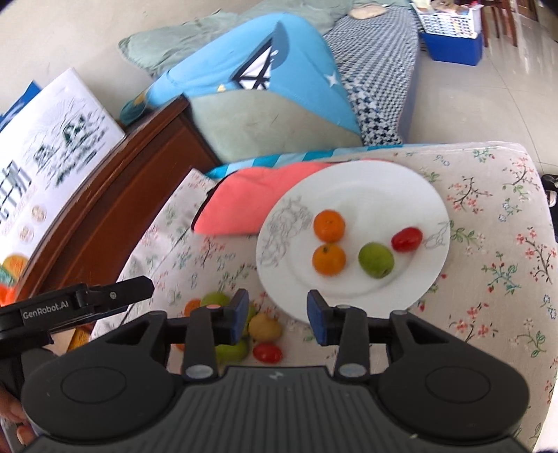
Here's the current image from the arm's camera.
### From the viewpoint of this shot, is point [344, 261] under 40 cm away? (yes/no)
yes

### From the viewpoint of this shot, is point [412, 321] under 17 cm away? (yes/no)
yes

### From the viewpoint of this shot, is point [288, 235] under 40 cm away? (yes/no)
yes

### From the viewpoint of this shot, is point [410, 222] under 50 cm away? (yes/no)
yes

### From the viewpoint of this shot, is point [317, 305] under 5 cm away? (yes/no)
no

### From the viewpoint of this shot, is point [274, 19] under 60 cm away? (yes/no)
yes

